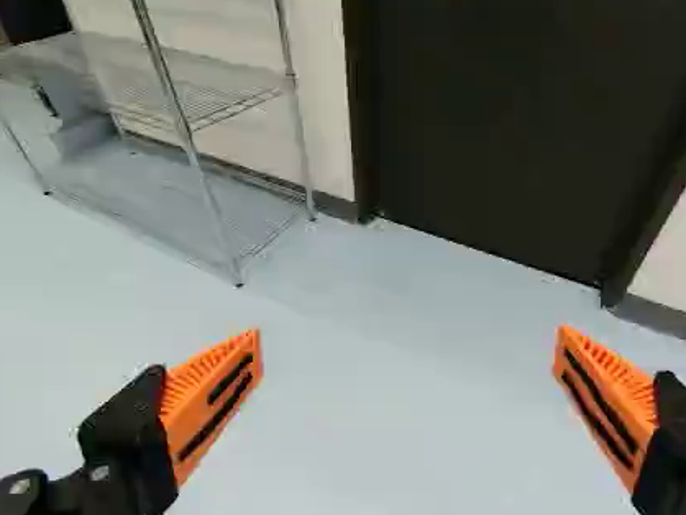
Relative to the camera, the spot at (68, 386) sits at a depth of 1110 mm.
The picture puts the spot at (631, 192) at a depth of 978 mm.
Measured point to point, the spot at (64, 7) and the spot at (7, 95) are 1446 mm apart.
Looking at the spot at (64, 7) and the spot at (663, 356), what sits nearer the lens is the spot at (663, 356).
